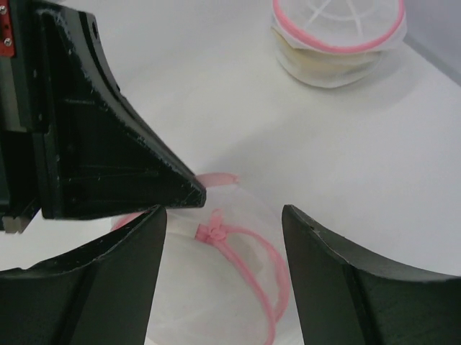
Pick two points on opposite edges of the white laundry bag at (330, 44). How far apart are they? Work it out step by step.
Physical size ~ 14.8 cm
Edge pixels: (276, 44), (398, 44)
Size in the image = 398 - 276 = 122 px
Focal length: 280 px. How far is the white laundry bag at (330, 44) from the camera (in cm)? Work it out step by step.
Depth = focal length * physical size / size in the image = 280 * 14.8 / 122 = 34.0 cm
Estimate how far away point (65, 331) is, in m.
0.06
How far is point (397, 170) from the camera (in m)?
0.35
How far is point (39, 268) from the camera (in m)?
0.07
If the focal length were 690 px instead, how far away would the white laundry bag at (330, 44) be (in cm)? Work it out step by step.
Depth = focal length * physical size / size in the image = 690 * 14.8 / 122 = 83.7 cm
